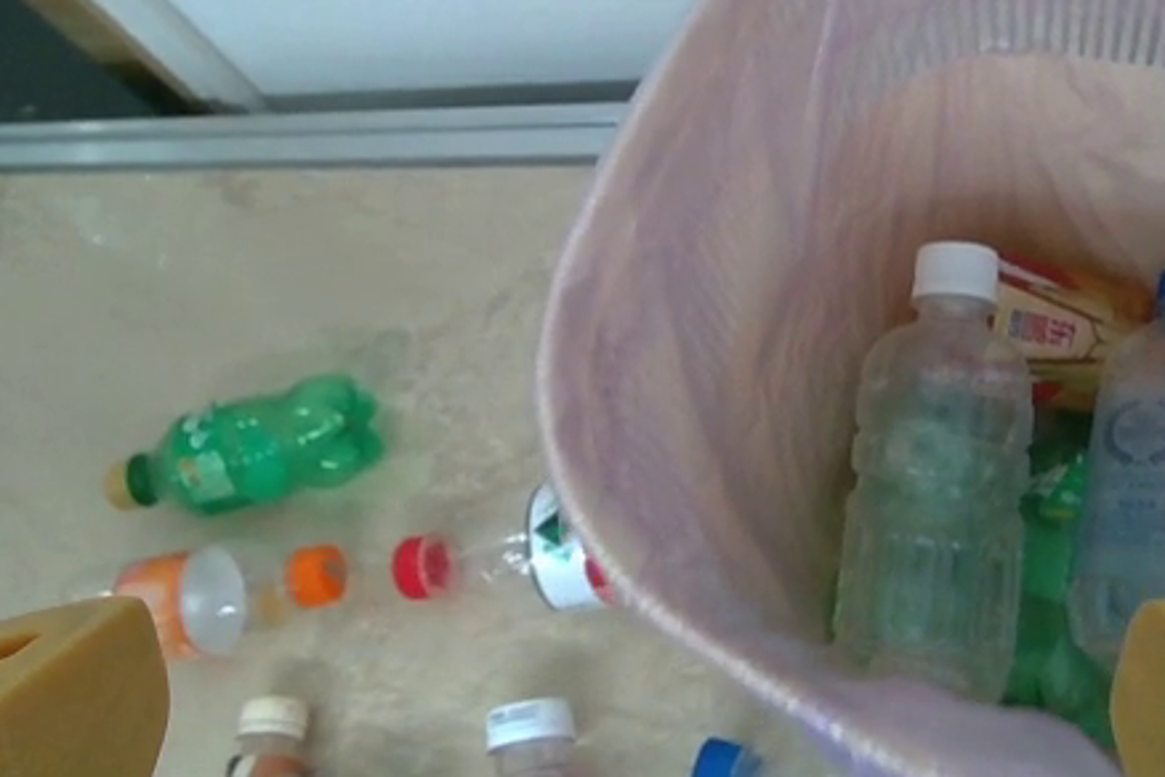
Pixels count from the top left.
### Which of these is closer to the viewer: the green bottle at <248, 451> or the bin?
Of the green bottle at <248, 451> and the bin, the shallower in depth is the bin.

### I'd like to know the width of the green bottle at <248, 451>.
The green bottle at <248, 451> is roughly 57 mm across.

